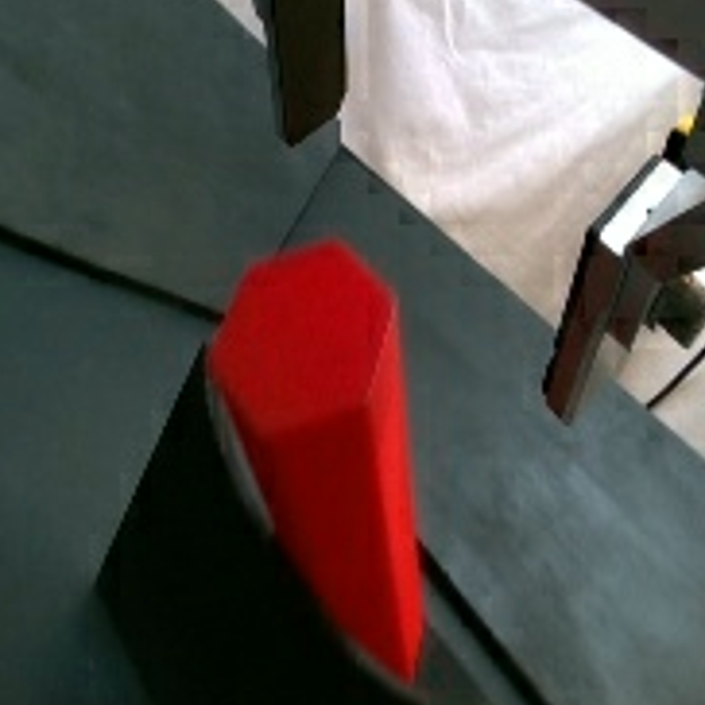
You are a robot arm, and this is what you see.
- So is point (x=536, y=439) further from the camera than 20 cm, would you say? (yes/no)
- yes
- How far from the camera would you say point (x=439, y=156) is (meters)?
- roughly 0.687 m
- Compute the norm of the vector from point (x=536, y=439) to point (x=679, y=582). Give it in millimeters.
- roughly 115 mm
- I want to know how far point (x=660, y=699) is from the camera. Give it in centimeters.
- roughly 33.5 cm
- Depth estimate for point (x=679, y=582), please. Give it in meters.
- roughly 0.372 m
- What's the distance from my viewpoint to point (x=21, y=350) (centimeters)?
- roughly 28.7 cm
